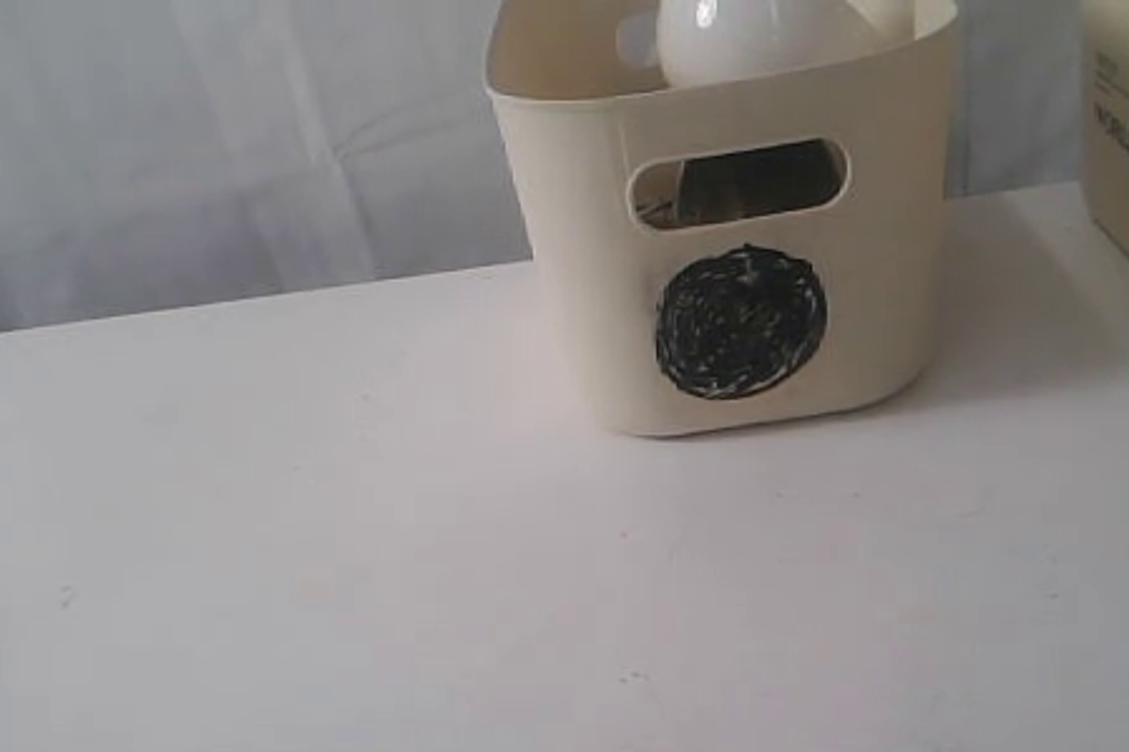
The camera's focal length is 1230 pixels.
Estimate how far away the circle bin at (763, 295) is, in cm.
46.8
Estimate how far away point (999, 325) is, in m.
0.558
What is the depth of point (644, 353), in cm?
48.1
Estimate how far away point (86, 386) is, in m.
0.654
